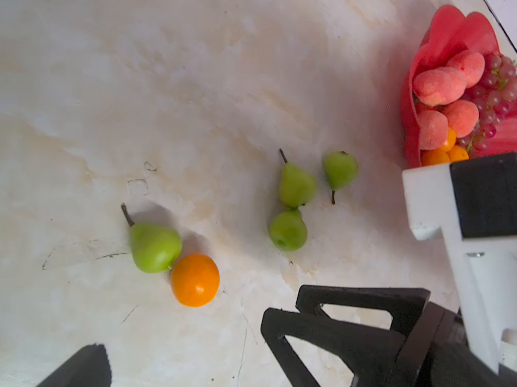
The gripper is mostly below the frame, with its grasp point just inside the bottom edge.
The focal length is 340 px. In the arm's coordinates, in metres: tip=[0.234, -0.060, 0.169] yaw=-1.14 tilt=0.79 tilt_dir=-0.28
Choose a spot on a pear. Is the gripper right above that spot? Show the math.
Pear: pixel (155, 242)
Where the gripper would land: (131, 275)
Gap right in the image ~ 0.008 m
Gap up in the image ~ 0.022 m
Image right, in the arm's axes = (cos(yaw), sin(yaw)) = (cos(-1.14), sin(-1.14)) = (0.418, -0.909)
Image up, in the arm's axes = (-sin(yaw), cos(yaw)) = (0.909, 0.418)
Move = gap right * image right + gap up * image up = 0.008 * (0.418, -0.909) + 0.022 * (0.909, 0.418) = (0.023, 0.002) m
New position = tip + move = (0.234, -0.060) + (0.023, 0.002) = (0.257, -0.058) m
Distance to move = sqrt(0.023**2 + 0.002**2) = 0.023 m
Lined up (within 0.02 m)? 0.023 >= 0.02, so no
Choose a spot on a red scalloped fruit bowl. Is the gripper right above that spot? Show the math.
Red scalloped fruit bowl: pixel (456, 33)
Where the gripper would land: (131, 275)
Gap right in the image ~ 0.357 m
Gap up in the image ~ 0.235 m
Image right, in the arm's axes = (cos(yaw), sin(yaw)) = (cos(-1.14), sin(-1.14)) = (0.418, -0.909)
Image up, in the arm's axes = (-sin(yaw), cos(yaw)) = (0.909, 0.418)
Move = gap right * image right + gap up * image up = 0.357 * (0.418, -0.909) + 0.235 * (0.909, 0.418) = (0.363, -0.226) m
New position = tip + move = (0.234, -0.060) + (0.363, -0.226) = (0.597, -0.286) m
Distance to move = sqrt(0.363**2 + (-0.226)**2) = 0.428 m
Lined up (within 0.02 m)? 0.428 >= 0.02, so no
